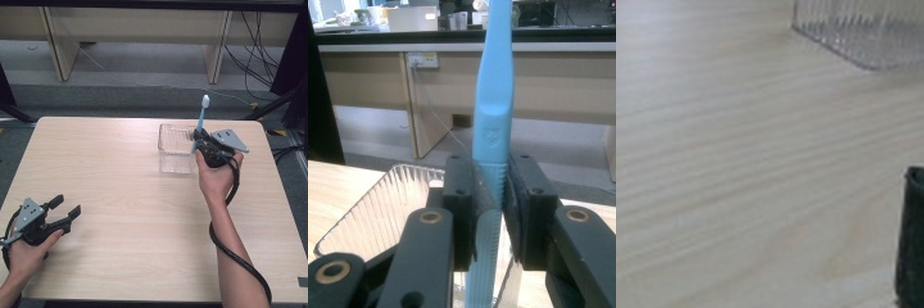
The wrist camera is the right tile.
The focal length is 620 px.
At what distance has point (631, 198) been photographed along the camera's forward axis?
222 millimetres

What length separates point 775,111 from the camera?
30.4cm

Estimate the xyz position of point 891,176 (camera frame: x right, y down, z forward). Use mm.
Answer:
(50, 10, 267)

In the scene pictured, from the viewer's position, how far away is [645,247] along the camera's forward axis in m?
0.199

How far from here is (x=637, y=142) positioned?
0.845ft

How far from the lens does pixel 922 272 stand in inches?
3.94

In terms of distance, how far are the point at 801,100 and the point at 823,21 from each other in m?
0.088

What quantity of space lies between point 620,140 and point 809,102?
0.106 meters

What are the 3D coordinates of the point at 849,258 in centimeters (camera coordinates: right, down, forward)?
(2.6, 3.6, 21.4)

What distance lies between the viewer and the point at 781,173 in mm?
254

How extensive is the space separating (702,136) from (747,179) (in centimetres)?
3.6

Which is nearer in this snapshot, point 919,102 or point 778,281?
point 778,281

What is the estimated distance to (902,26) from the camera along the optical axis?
1.181 feet

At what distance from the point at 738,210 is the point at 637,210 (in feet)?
0.123

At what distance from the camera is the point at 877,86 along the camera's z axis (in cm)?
35.3

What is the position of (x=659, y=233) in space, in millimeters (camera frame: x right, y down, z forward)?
(-38, 27, 207)

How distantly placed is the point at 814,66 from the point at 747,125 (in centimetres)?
9.3

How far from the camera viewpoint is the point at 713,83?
0.322 m

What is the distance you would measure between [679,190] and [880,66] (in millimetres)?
181
